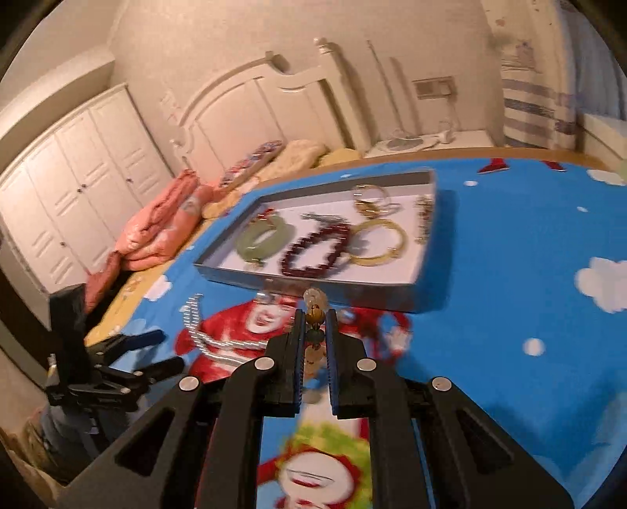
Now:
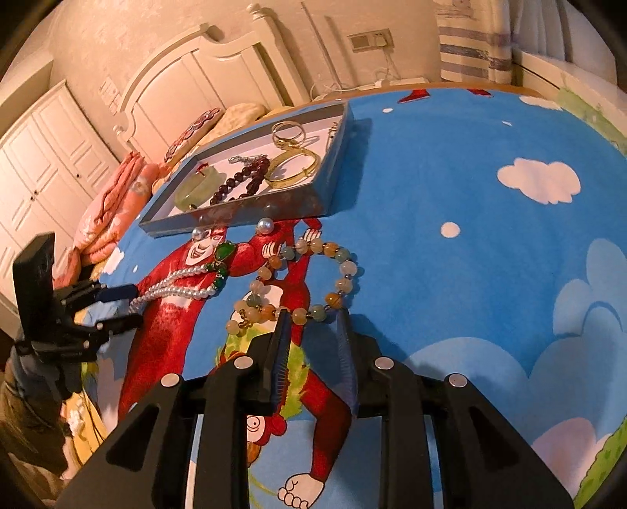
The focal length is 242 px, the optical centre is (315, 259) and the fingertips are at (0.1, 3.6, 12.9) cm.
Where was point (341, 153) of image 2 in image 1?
[434, 238]
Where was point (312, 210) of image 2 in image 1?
[401, 304]
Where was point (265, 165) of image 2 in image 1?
[346, 234]
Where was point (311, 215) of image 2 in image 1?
[399, 309]
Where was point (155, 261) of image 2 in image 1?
[209, 310]
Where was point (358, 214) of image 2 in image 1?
[450, 317]
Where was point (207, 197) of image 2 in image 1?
[275, 253]
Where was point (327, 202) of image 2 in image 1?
[418, 298]
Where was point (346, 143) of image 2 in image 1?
[436, 223]
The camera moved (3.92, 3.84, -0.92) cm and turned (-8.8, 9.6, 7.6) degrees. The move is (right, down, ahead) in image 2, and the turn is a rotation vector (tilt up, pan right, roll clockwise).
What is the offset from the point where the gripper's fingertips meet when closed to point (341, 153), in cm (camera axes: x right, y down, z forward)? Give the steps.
In image 1: (434, 238)
Lens distortion: too large to triangulate
Depth by eye ≈ 21.4 cm
Right of the camera ≈ 2.5 cm
Down from the camera ≈ -10.0 cm
From the fingertips = (right, down, depth) − fingertips = (2.5, -10.0, 21.4) − (0.1, 3.6, 12.9) = (2.4, -13.6, 8.5) cm
Between the fingers? no
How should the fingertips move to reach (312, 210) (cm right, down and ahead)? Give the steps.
In image 1: (401, 304)
Lens distortion: too large to triangulate
Depth by eye ≈ 18.2 cm
Right of the camera = (x − centre x) × depth ÷ focal length = (312 − 315) × 18.2 ÷ 242 = -0.2 cm
Down from the camera = (y − centre y) × depth ÷ focal length = (210 − 259) × 18.2 ÷ 242 = -3.7 cm
From the fingertips = (right, down, depth) − fingertips = (-0.2, -3.7, 18.2) − (0.1, 3.6, 12.9) = (-0.3, -7.3, 5.3) cm
Between the fingers? no
